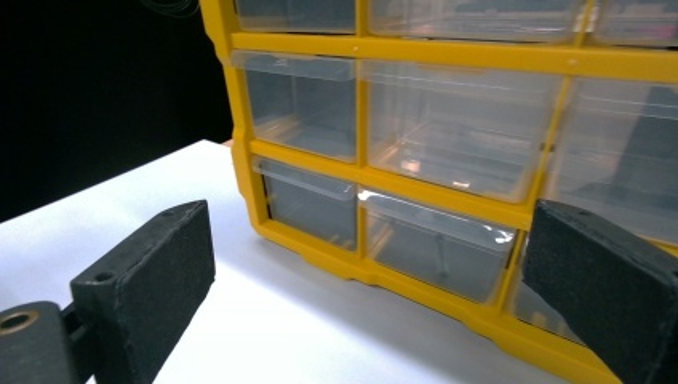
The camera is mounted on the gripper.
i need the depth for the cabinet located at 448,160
Approximately 9.2 in.
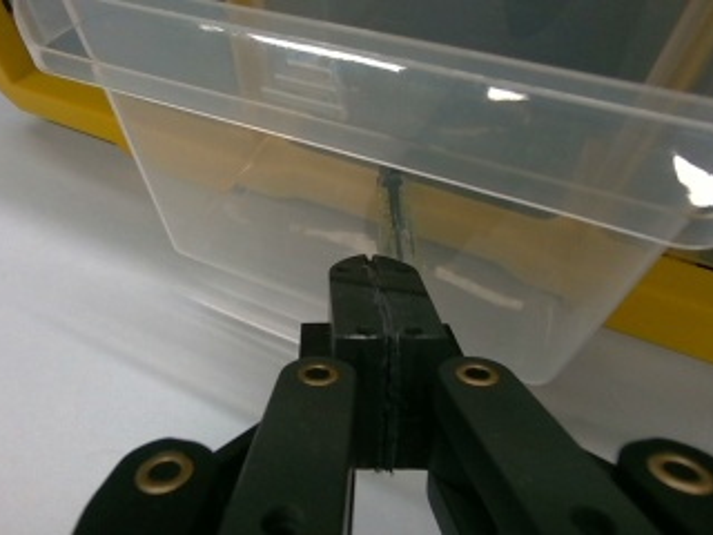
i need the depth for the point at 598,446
Approximately 5.2 in.
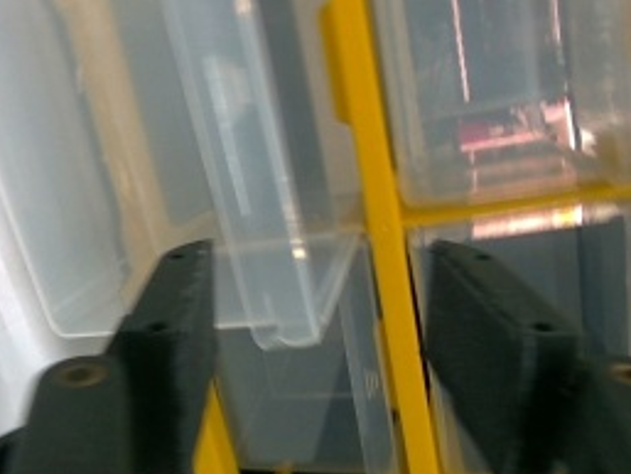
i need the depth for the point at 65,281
Approximately 7.3 in.
